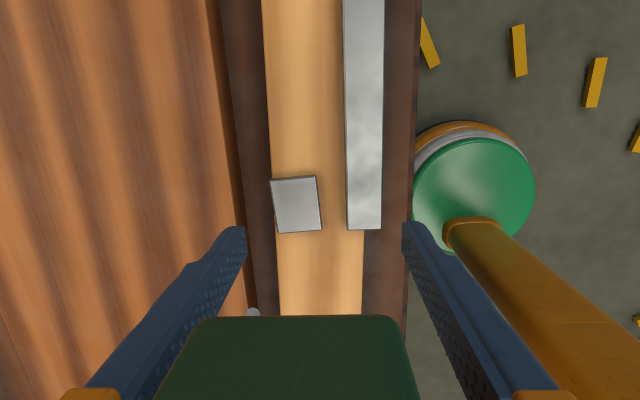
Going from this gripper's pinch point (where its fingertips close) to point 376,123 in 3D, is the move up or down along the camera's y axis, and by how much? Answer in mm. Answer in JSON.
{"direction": "up", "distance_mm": 78}

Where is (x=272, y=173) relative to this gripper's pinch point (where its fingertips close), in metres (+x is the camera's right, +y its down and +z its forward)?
(-0.042, -0.042, 0.101)

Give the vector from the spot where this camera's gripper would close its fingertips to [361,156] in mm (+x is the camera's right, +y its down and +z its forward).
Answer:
(31, -54, 82)

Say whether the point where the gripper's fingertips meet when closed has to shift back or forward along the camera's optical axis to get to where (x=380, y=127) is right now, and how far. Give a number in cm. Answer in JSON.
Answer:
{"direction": "forward", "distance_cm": 7.4}

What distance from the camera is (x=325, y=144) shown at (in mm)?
259

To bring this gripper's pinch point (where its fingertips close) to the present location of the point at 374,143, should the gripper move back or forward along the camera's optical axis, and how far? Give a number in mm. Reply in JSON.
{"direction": "forward", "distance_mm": 78}

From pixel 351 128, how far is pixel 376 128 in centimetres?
1.9

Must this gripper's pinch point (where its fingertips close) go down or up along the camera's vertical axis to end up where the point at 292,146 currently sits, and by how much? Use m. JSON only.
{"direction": "up", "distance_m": 0.064}

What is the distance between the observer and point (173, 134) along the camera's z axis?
9.98 inches

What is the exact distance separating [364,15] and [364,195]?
0.424 ft

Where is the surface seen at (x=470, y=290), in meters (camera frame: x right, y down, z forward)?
(0.049, 0.030, 0.104)

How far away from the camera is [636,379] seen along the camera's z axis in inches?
15.95

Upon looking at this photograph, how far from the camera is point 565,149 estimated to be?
3.424 ft

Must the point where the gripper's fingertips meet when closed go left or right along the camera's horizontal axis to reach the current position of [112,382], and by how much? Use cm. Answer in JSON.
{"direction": "left", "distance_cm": 5.1}

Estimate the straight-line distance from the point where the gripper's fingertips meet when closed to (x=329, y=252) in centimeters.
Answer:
12.6

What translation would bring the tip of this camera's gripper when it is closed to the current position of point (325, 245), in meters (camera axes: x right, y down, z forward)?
(0.003, 0.021, 0.121)

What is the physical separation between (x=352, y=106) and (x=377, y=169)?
52 mm

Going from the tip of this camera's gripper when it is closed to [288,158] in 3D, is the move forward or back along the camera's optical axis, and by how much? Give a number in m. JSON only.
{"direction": "forward", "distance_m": 0.096}

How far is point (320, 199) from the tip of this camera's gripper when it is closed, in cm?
10.9

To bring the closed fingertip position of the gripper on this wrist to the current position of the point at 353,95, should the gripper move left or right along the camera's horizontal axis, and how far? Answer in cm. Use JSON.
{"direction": "right", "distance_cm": 2.3}
